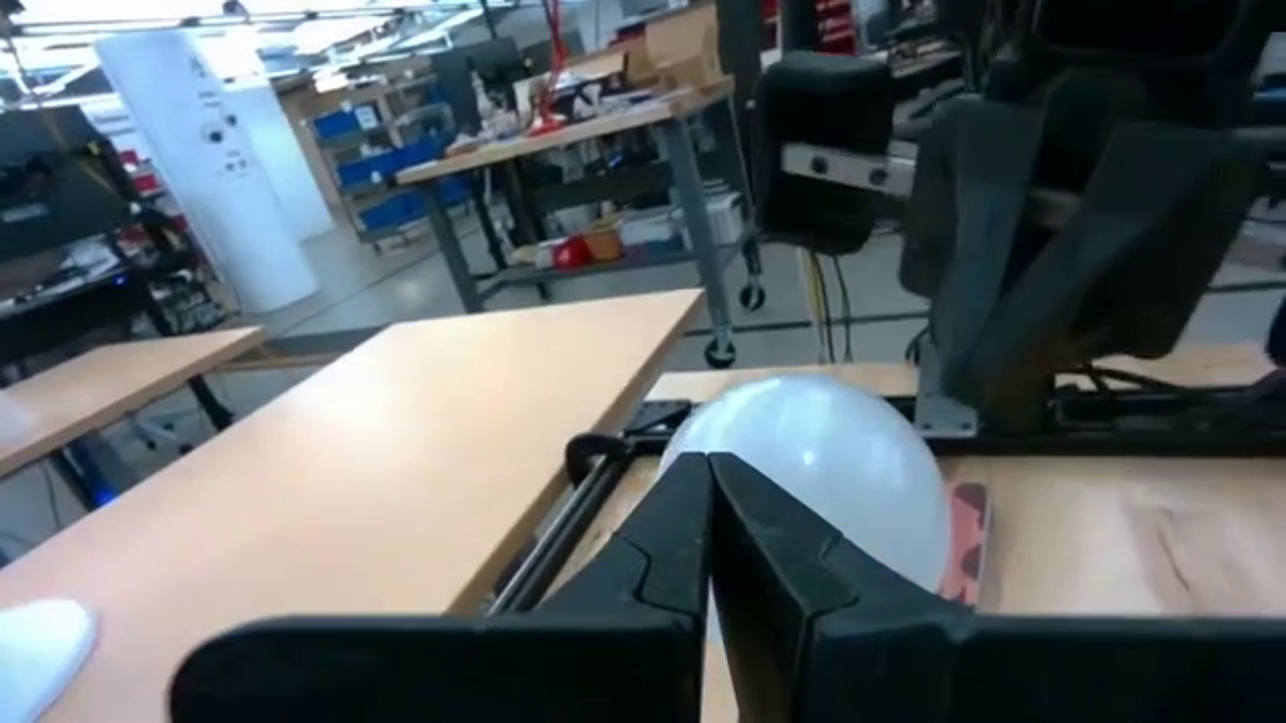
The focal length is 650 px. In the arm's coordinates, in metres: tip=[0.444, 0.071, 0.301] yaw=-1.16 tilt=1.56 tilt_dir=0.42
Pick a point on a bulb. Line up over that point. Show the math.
Bulb: pixel (824, 472)
Where the gripper would land: below the image
Gap right in the image ≈ 0.022 m
Gap up in the image ≈ 0.019 m
Image right, in the arm's axes = (cos(yaw), sin(yaw)) = (cos(-1.16), sin(-1.16)) = (0.399, -0.917)
Image up, in the arm's axes = (-sin(yaw), cos(yaw)) = (0.917, 0.399)
Move = gap right * image right + gap up * image up = 0.022 * (0.399, -0.917) + 0.019 * (0.917, 0.399) = (0.026, -0.013) m
New position = tip + move = (0.444, 0.071) + (0.026, -0.013) = (0.470, 0.058) m
Length of the move = sqrt(0.026^2 + (-0.013)^2) = 0.029 m
Lined up before moving (within 0.02 m)? 0.029 >= 0.02, so no
